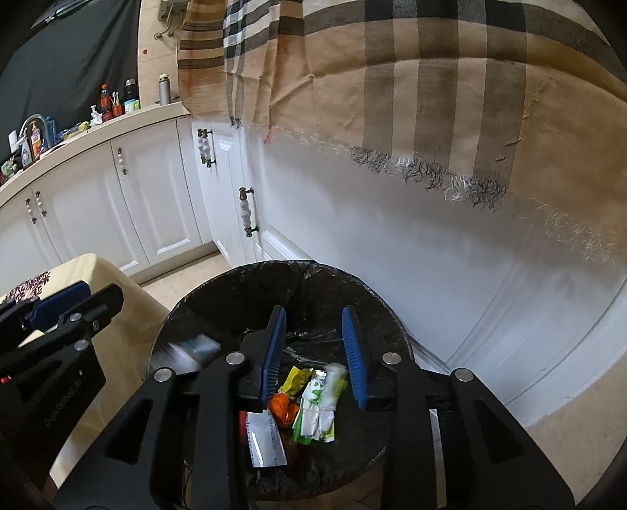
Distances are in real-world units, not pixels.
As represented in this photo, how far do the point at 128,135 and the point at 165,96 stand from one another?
53.2 cm

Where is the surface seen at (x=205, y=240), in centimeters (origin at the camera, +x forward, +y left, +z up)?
(113.6, 55.7, 6.1)

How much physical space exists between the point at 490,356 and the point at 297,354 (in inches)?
9.81

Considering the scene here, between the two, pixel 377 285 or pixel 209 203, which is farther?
pixel 209 203

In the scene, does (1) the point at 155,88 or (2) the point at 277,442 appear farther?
(1) the point at 155,88

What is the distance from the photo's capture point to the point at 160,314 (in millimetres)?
309

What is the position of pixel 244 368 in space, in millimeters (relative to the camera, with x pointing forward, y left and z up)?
(74, 24, -40)

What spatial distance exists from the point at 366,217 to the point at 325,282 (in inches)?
3.95

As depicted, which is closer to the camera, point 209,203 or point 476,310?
point 476,310

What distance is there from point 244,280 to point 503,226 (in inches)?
11.53

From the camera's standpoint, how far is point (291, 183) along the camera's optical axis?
13.88 inches

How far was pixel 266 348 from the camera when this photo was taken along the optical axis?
87 millimetres

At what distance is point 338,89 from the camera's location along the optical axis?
0.149 meters

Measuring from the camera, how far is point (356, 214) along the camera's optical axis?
10.47 inches

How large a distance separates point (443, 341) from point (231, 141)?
0.559 m

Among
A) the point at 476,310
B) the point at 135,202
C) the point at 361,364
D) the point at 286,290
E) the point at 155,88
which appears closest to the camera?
the point at 361,364

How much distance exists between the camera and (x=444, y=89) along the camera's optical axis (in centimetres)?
9.7

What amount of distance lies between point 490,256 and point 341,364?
214 millimetres

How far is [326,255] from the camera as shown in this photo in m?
0.350

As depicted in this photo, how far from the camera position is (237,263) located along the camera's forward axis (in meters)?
0.861

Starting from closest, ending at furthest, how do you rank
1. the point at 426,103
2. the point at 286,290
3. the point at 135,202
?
1. the point at 426,103
2. the point at 286,290
3. the point at 135,202

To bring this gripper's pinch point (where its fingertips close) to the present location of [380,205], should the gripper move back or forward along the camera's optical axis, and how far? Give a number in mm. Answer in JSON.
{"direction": "forward", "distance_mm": 104}

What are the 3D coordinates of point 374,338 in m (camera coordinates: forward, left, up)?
(0.093, -0.024, -0.035)

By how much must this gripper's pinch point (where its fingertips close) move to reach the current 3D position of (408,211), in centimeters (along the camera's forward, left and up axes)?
(8.0, -8.5, 7.5)

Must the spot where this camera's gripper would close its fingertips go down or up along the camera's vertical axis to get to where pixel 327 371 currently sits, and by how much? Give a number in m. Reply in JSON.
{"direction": "down", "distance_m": 0.114}

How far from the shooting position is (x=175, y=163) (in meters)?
0.845

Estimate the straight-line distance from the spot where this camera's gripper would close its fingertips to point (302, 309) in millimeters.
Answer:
214
